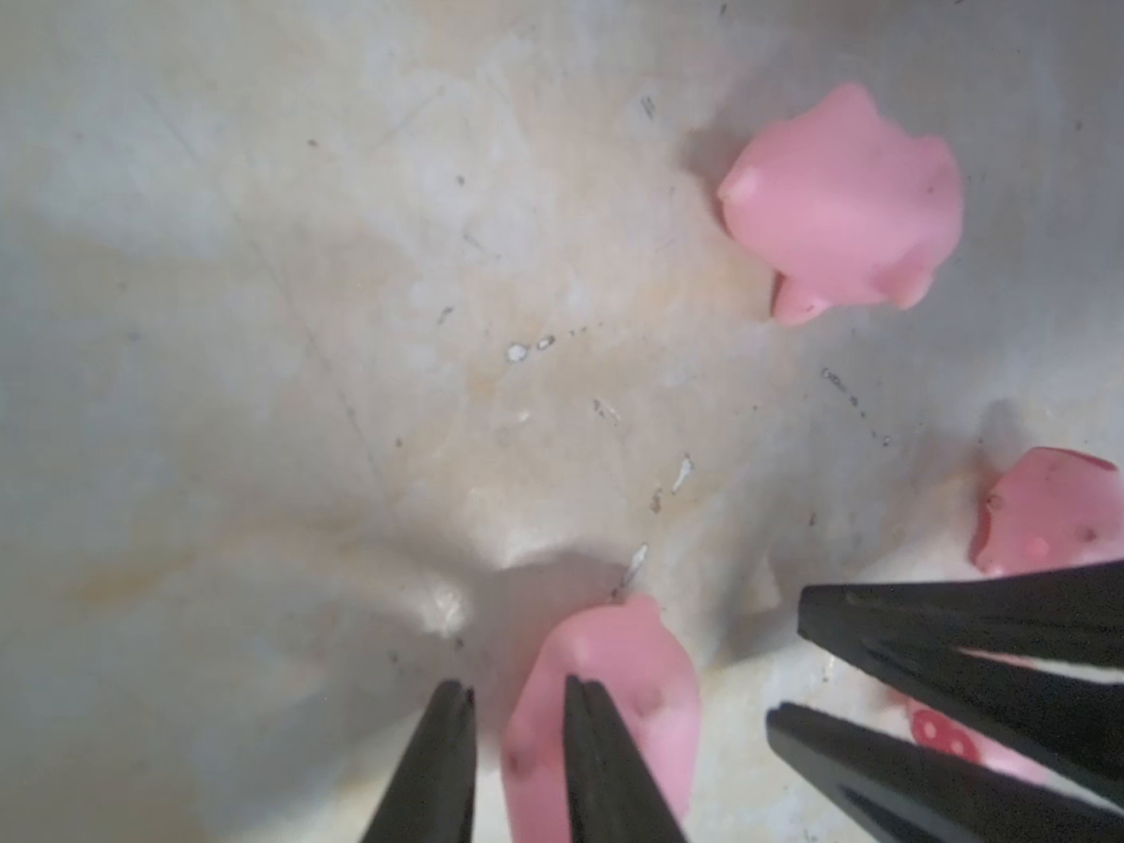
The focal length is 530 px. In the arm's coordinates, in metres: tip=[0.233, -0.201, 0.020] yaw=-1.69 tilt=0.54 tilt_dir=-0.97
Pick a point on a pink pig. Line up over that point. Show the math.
Pink pig: pixel (838, 194)
Spot straight below the gripper: (481, 662)
Error right in the image ≈ 0.056 m
Error up in the image ≈ 0.080 m
Image right, in the arm's axes = (cos(yaw), sin(yaw)) = (cos(-1.69), sin(-1.69)) = (-0.119, -0.993)
Image up, in the arm's axes = (-sin(yaw), cos(yaw)) = (0.993, -0.119)
Move = error right × image right + error up × image up = 0.056 × (-0.119, -0.993) + 0.080 × (0.993, -0.119) = (0.073, -0.065) m
Target = tip + move = (0.233, -0.201) + (0.073, -0.065) = (0.306, -0.266) m
Length of the move = √(0.073² + (-0.065)²) = 0.098 m
Lined up before the move (within 0.02 m)? 0.098 ≥ 0.02, so no
